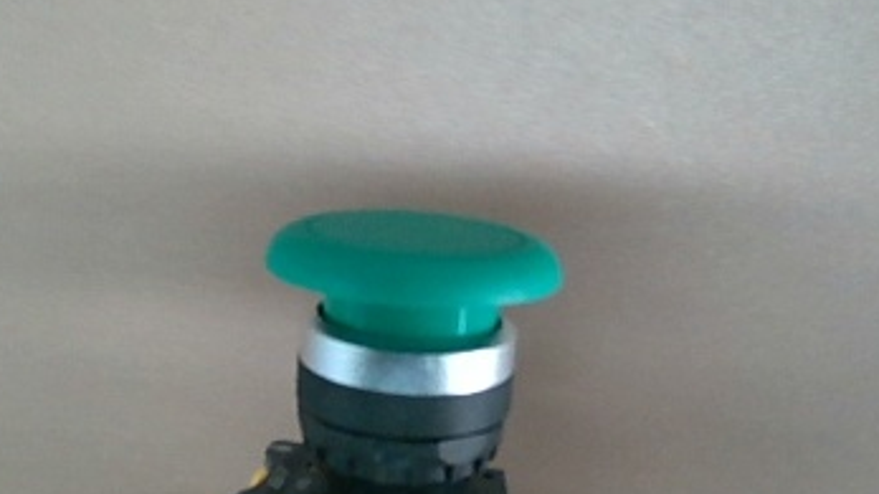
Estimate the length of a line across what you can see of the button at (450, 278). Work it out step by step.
Real size ~ 3.6 cm
Opposite edges: (279, 278), (561, 278)
Size in the image = 561 - 279 = 282 px
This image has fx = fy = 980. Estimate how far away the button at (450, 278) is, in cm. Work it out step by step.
Distance from the camera = focal length * real size / size in the image = 980 * 3.6 / 282 = 12.5 cm
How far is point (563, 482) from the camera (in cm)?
23.7
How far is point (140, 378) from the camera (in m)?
0.238
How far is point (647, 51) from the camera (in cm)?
21.6
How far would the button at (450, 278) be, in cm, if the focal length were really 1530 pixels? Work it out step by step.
Distance from the camera = focal length * real size / size in the image = 1530 * 3.6 / 282 = 19.5 cm
